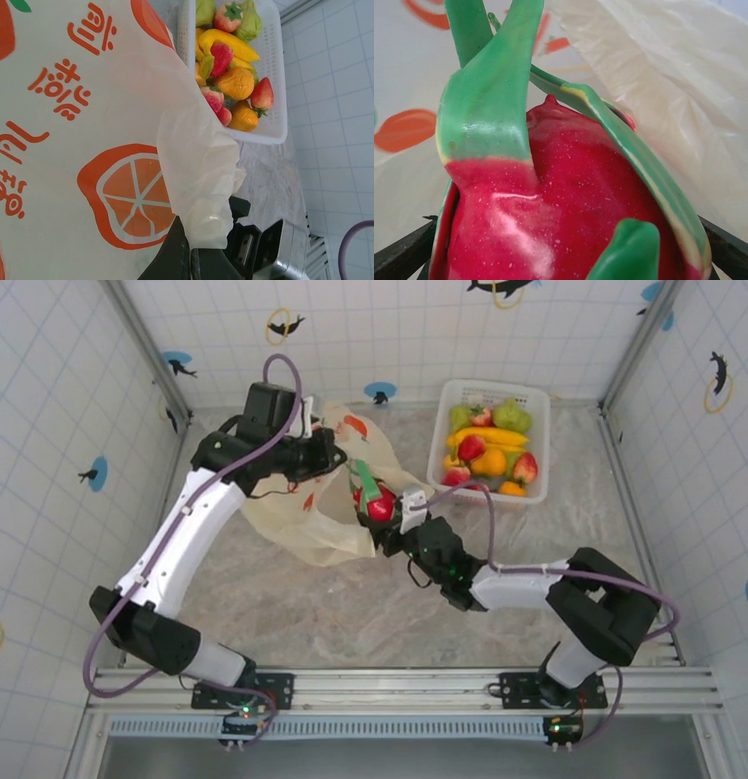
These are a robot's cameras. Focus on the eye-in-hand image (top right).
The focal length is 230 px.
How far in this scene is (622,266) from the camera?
2.37 inches

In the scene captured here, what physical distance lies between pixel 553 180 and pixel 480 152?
24 millimetres

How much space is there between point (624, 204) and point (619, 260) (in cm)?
1.8

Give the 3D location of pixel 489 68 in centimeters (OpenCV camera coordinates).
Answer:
(-2.5, -2.4, 7.6)

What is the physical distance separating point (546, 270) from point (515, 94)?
5.2cm

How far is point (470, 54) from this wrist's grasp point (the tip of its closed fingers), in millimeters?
82

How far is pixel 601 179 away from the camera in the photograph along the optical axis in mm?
73

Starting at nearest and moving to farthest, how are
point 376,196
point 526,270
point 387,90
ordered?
1. point 526,270
2. point 376,196
3. point 387,90

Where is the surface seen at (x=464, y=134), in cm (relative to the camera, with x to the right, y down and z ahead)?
(-3.0, -0.2, 6.8)

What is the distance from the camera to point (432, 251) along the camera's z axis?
0.252 feet

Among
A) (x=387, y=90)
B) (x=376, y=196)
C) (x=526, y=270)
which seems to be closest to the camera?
(x=526, y=270)

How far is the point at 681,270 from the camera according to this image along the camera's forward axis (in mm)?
73

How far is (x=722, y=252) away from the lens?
67 millimetres

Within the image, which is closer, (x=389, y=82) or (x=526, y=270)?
(x=526, y=270)

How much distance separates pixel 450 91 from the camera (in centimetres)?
7.3

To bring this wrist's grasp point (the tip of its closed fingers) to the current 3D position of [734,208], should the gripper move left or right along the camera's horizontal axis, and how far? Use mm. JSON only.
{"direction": "right", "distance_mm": 201}

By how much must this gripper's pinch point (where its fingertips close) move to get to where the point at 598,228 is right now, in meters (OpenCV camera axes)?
(0.008, -0.009, -0.028)

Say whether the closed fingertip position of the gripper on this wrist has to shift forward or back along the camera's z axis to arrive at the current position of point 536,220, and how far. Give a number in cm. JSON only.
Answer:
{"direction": "back", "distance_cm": 2.8}

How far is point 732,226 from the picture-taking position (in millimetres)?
251

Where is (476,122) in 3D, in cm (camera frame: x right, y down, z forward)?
(-2.6, -0.5, 6.8)

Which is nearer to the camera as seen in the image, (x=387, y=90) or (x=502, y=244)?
(x=502, y=244)

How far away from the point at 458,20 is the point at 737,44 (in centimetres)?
46.1

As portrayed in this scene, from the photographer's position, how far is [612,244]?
0.064 m

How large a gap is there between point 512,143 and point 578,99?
0.037m

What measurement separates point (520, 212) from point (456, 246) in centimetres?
2.4

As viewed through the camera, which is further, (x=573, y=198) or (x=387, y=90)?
(x=387, y=90)

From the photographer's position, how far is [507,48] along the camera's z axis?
3.11 inches
